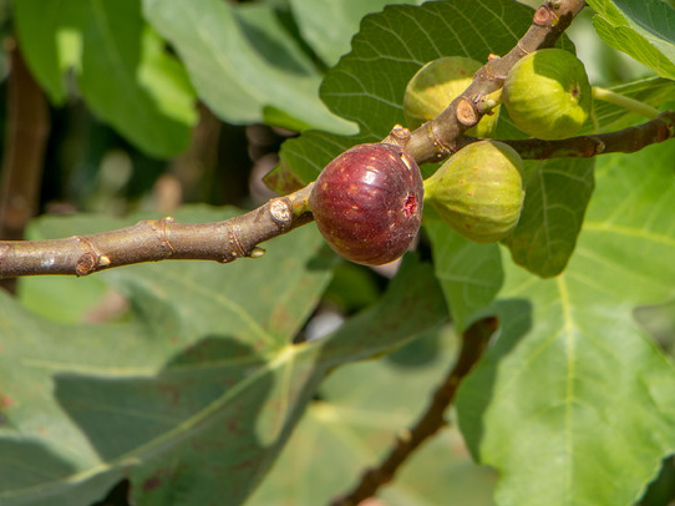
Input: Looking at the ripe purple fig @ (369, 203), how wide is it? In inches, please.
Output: 1.5
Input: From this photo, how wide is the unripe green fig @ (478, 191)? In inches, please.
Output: 1.3
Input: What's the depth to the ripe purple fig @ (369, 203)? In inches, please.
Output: 20.0
